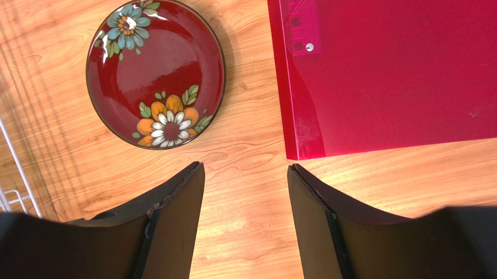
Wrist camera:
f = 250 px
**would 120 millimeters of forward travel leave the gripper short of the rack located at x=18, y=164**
no

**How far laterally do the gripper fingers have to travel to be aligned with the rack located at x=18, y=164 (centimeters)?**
27.0 centimeters to the left or so.

